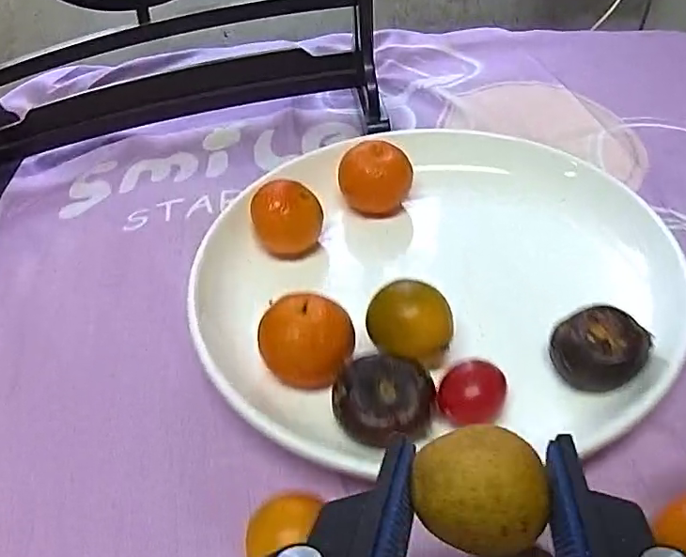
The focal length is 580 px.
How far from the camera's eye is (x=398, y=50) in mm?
543

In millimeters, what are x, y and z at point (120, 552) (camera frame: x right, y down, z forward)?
(-103, 114, 218)

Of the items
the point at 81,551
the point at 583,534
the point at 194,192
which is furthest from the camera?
the point at 194,192

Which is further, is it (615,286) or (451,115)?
(451,115)

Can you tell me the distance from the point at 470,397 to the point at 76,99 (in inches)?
16.02

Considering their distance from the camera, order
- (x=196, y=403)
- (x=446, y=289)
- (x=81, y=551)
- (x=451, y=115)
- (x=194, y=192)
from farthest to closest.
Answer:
(x=451, y=115)
(x=194, y=192)
(x=446, y=289)
(x=196, y=403)
(x=81, y=551)

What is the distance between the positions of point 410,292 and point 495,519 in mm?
163

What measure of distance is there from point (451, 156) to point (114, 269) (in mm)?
232

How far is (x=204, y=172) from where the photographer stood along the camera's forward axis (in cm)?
41.6

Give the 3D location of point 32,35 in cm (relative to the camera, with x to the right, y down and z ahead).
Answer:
(-63.4, -46.8, 94.6)

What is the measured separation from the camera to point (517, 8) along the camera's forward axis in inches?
40.58

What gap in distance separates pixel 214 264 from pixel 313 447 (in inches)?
5.28

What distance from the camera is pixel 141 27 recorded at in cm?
40.4

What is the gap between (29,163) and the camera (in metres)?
0.490

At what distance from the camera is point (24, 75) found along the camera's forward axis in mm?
407

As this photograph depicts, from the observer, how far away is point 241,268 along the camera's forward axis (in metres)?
0.320

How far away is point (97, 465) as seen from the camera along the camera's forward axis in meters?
0.252

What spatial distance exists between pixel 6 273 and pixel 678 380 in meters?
0.429

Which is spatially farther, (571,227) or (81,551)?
(571,227)

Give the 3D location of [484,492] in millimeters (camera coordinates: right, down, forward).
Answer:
(25, 39, 98)

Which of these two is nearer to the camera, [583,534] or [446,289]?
[583,534]

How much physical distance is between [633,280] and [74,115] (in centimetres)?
44.6

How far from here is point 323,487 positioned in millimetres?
234
